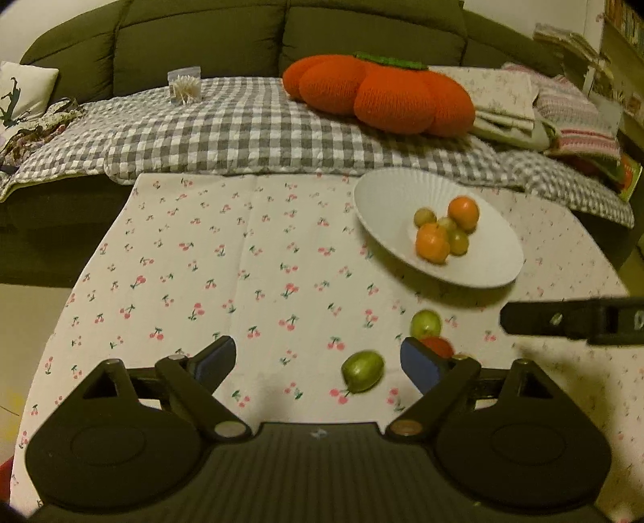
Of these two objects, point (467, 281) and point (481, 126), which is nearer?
point (467, 281)

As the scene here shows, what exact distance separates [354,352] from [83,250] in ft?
1.935

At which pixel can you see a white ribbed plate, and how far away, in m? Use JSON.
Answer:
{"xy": [390, 200], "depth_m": 0.349}

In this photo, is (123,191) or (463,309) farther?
(123,191)

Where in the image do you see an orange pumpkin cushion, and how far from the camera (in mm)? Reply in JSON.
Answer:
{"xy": [378, 96], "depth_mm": 378}

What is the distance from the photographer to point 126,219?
326 millimetres

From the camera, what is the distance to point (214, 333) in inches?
9.14

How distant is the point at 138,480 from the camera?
3.8 centimetres

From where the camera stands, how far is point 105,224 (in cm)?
43.8

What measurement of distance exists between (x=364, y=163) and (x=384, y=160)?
0.034m

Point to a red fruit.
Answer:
(436, 345)

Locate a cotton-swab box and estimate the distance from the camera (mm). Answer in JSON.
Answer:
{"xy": [185, 86], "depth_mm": 475}

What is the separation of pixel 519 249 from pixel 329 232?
0.226 meters

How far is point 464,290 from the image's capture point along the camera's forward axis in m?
0.286

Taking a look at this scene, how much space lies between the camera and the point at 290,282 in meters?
0.280

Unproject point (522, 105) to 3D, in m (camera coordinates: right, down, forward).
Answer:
(0.492, -0.396, 0.513)

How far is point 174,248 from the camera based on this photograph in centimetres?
29.6

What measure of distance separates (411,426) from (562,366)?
0.286m

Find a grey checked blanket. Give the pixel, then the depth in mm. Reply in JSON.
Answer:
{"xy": [241, 133], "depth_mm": 399}

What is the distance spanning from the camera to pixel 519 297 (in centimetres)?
28.5

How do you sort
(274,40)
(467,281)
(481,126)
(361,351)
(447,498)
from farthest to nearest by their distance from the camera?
1. (274,40)
2. (481,126)
3. (467,281)
4. (361,351)
5. (447,498)

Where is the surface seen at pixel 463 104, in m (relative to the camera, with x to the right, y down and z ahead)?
(0.247, -0.281, 0.409)

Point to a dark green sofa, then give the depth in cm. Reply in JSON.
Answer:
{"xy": [201, 36], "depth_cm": 64.9}
